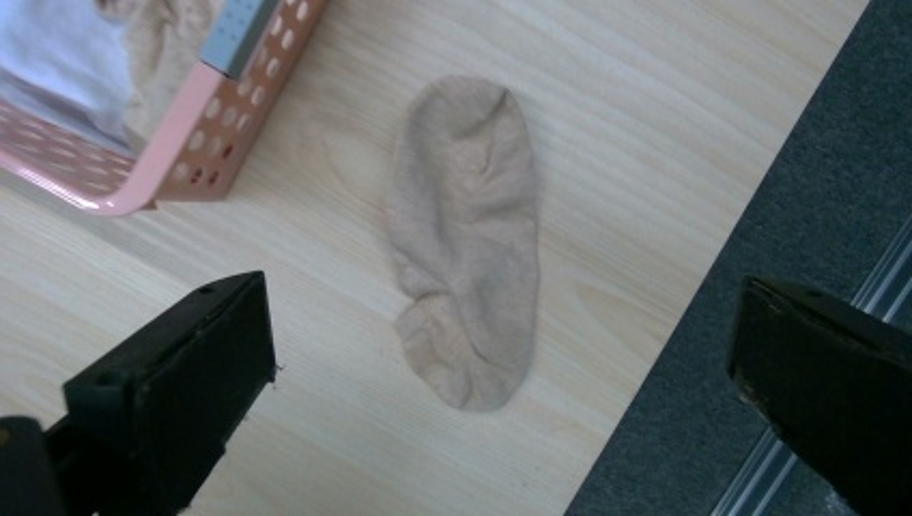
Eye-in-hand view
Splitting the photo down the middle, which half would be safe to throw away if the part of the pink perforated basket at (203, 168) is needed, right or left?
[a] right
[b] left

[a]

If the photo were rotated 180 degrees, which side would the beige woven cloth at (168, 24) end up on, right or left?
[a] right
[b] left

[a]

